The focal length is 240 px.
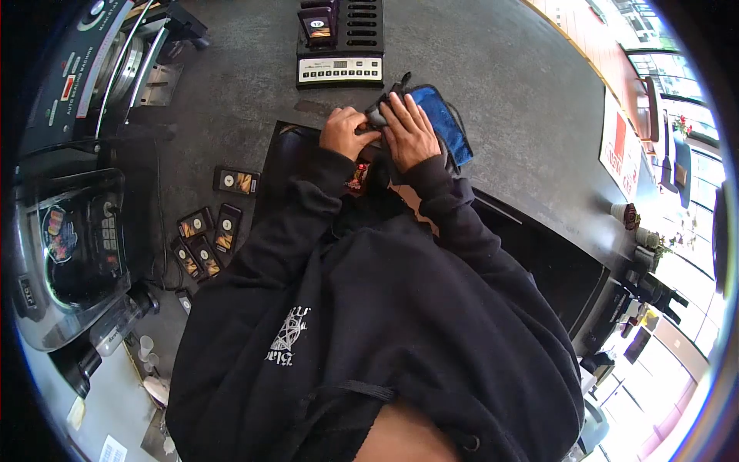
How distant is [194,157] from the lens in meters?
0.349

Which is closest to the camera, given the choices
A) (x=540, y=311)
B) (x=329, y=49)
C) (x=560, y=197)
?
(x=540, y=311)

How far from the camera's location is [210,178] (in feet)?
1.198

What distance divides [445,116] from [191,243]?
0.553m

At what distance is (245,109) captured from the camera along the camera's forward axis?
13.19 inches

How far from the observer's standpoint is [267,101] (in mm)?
337

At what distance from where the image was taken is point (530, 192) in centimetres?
42.6

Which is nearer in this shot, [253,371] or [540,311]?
[253,371]

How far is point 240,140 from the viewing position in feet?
1.160

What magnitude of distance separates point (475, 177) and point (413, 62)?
0.247 meters

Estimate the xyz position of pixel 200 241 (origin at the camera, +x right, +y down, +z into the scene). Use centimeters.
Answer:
(-34.5, 0.2, 39.5)

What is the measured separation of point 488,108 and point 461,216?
0.240 m

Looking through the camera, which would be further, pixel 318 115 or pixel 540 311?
pixel 318 115

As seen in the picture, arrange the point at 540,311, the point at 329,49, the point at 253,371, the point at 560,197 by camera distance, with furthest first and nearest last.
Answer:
1. the point at 560,197
2. the point at 329,49
3. the point at 540,311
4. the point at 253,371

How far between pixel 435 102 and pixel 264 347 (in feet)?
1.423

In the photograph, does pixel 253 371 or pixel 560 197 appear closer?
pixel 253 371

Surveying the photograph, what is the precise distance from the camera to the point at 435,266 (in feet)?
0.811

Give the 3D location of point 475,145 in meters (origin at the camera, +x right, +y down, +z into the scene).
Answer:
(0.201, -0.180, 0.391)

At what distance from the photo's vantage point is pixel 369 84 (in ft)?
1.109

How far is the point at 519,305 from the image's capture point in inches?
9.07

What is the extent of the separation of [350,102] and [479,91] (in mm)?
249

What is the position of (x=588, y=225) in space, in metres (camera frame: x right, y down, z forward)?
(0.651, -0.043, 0.473)

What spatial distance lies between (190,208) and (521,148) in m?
0.692
